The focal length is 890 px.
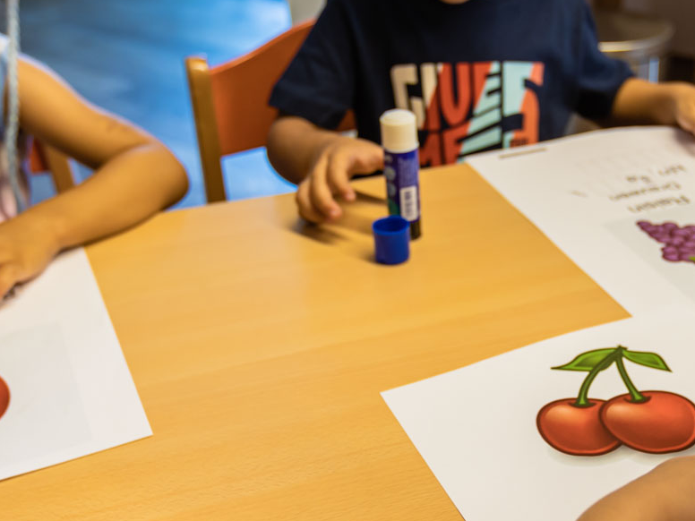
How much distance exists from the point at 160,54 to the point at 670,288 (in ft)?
10.1

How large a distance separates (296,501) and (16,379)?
0.25 meters

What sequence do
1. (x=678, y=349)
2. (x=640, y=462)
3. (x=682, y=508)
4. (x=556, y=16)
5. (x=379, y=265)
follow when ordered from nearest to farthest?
(x=682, y=508) → (x=640, y=462) → (x=678, y=349) → (x=379, y=265) → (x=556, y=16)

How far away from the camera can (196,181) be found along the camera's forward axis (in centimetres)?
253

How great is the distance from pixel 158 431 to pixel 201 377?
2.4 inches

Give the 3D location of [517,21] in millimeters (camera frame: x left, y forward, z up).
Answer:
(-232, 1182, 324)

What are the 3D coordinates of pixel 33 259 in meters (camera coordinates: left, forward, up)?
(0.25, 0.78, 0.00)

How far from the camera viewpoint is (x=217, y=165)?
1.15 metres

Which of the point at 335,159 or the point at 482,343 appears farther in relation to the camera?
the point at 335,159

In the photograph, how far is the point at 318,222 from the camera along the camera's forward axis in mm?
843

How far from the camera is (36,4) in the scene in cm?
424

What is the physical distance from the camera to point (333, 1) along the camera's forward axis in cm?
120

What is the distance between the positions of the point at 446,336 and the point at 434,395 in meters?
0.08

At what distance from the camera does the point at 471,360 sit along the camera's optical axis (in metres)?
0.63

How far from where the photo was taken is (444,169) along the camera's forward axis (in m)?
0.93

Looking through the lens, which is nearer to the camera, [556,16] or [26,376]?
[26,376]

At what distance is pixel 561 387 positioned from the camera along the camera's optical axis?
22.9 inches

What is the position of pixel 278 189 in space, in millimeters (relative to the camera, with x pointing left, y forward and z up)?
(173, 2484, 193)

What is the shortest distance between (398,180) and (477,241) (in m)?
0.09

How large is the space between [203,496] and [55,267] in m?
0.35

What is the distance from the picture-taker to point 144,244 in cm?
84

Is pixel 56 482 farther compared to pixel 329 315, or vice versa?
pixel 329 315

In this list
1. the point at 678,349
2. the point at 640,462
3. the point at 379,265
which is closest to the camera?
the point at 640,462
